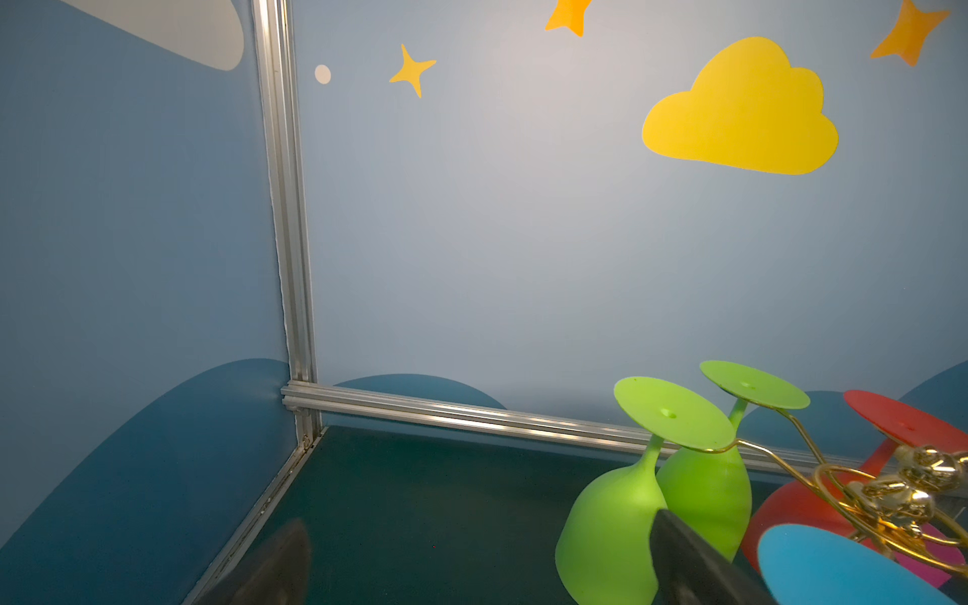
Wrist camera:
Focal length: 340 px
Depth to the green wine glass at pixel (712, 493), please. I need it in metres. Estimated at 0.28 meters.
